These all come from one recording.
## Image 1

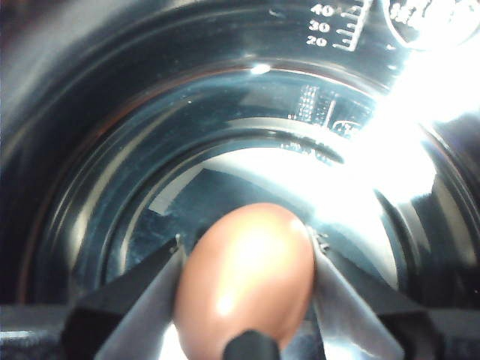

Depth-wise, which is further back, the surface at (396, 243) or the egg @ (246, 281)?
the surface at (396, 243)
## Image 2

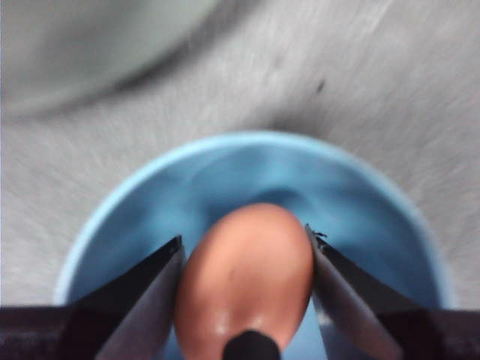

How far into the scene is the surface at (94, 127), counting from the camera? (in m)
0.160 m
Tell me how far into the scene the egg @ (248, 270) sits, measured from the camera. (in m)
0.098 m
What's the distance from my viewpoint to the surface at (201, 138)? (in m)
0.159 m
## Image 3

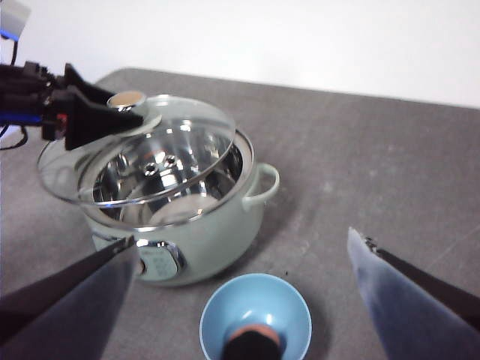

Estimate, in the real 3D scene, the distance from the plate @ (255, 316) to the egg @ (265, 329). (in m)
0.022 m
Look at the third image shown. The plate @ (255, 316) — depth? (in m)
0.412 m
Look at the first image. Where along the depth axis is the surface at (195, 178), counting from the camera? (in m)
0.161 m
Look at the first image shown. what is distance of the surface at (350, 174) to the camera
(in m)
0.159 m
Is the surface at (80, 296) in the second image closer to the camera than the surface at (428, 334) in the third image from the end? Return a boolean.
false
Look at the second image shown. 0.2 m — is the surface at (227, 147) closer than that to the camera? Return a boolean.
true
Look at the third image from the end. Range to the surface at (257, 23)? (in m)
0.115 m
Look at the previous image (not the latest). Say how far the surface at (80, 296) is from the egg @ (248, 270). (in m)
0.053 m
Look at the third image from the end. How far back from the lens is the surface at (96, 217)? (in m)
0.149 m
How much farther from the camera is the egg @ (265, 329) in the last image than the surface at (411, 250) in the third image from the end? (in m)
0.249 m
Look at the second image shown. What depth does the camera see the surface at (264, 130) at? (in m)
0.162 m
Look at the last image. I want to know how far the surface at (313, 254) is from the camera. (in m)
0.486 m
